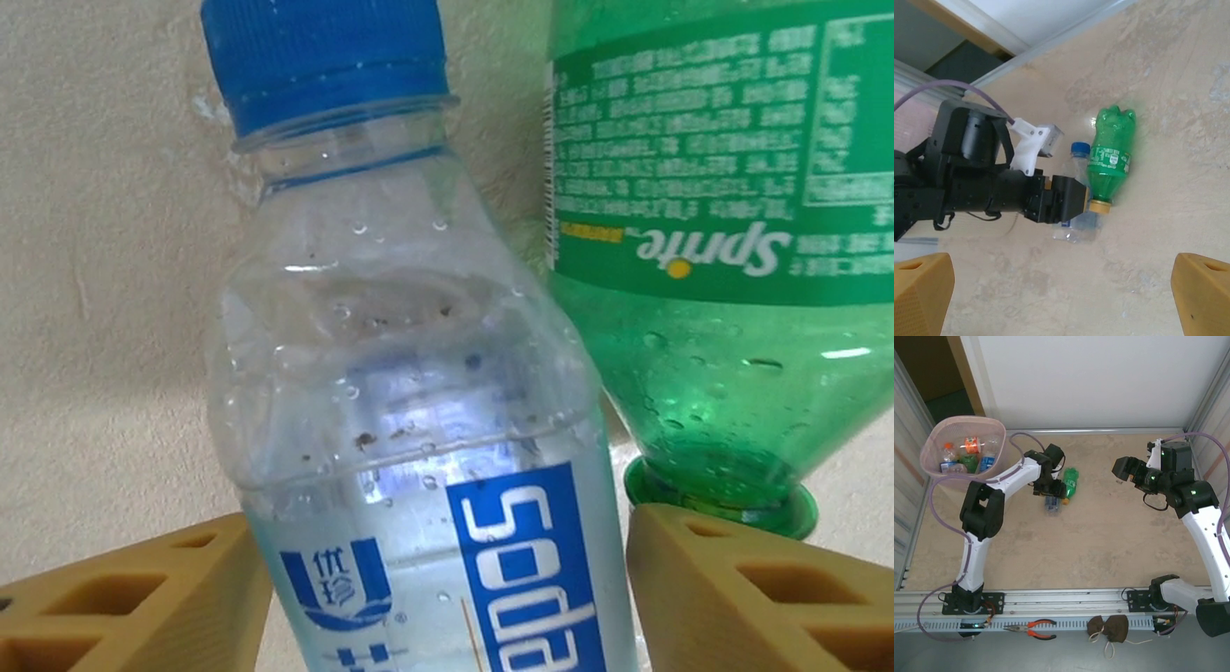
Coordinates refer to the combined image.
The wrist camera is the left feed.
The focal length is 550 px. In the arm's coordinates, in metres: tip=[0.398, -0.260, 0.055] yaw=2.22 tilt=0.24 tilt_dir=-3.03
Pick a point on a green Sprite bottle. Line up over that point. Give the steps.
Green Sprite bottle: at (713, 266)
Spot straight below the gripper: (446, 531)
Offset right in the picture ≈ 0.028 m
Offset up in the picture ≈ 0.047 m
Picture right, in the arm's axes = (cos(yaw), sin(yaw)) = (cos(2.22), sin(2.22)) = (-0.605, 0.797)
Picture up, in the arm's axes = (-sin(yaw), cos(yaw)) = (-0.797, -0.605)
Move = offset right × picture right + offset up × picture up = 0.028 × (-0.605, 0.797) + 0.047 × (-0.797, -0.605) = (-0.054, -0.006) m
New position = tip + move = (0.398, -0.260) + (-0.054, -0.006) = (0.344, -0.266) m
Length of the move = √((-0.054)² + (-0.006)²) = 0.054 m
Already lined up (within 0.02 m)? 0.054 ≥ 0.02, so no
